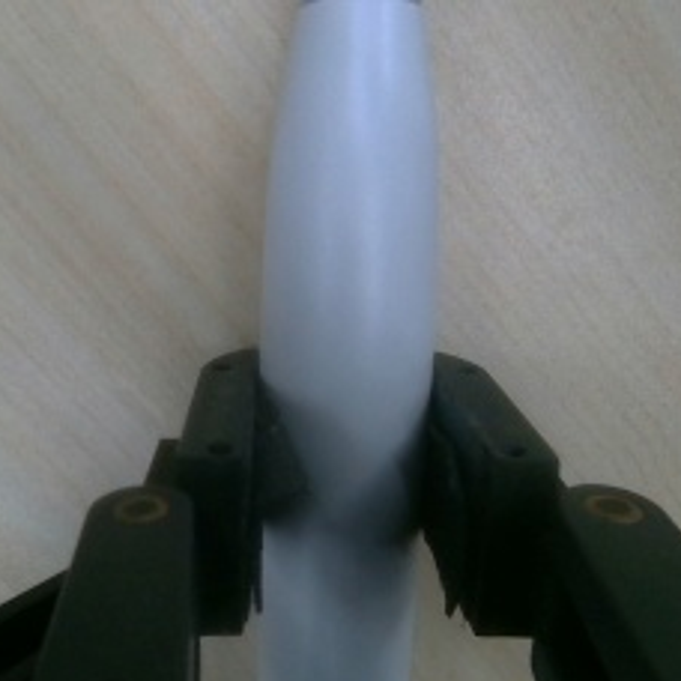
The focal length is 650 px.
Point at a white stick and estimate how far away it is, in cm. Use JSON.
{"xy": [350, 231], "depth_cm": 8.0}
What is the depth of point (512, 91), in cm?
10.4
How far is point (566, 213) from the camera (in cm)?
10.9
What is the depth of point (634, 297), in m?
0.11
